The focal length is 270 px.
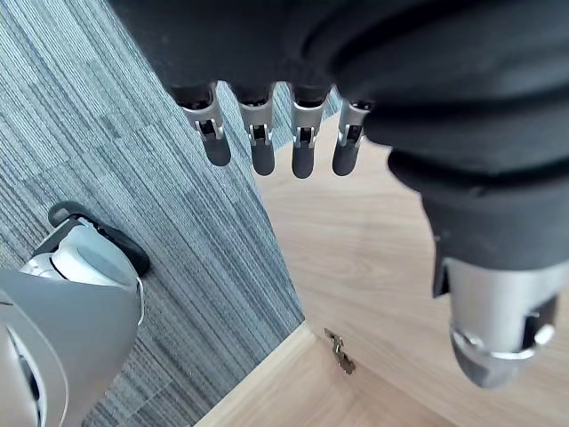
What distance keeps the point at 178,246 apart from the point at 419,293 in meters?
0.47

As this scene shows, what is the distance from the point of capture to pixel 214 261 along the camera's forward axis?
61.2 cm

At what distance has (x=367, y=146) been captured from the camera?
0.29 metres

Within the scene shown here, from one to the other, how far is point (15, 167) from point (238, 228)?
1.325 ft

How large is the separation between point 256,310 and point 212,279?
133 mm

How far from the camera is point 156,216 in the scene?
0.56 m

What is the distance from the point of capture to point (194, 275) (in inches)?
23.25

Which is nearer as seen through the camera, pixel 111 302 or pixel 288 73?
pixel 288 73

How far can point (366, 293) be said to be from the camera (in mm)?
402

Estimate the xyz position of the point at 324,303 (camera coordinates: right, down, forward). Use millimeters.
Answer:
(64, 163, 536)

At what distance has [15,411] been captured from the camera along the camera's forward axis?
0.522 ft

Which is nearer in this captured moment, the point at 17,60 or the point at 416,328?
the point at 416,328

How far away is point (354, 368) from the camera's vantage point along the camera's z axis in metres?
0.56

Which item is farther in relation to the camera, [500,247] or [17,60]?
[17,60]

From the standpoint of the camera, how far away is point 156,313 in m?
0.56

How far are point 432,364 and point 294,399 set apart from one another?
40.5 cm

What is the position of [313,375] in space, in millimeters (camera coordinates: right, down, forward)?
(49, 369, 648)

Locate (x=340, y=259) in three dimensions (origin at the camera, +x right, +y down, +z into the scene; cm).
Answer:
(7.6, 6.0, 42.5)

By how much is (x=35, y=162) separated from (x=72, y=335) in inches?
17.42

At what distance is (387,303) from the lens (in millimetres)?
371

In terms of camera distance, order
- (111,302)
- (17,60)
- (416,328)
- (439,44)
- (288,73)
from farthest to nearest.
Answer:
(17,60), (416,328), (111,302), (288,73), (439,44)

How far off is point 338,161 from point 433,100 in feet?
0.41

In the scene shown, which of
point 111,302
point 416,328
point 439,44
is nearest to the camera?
point 439,44
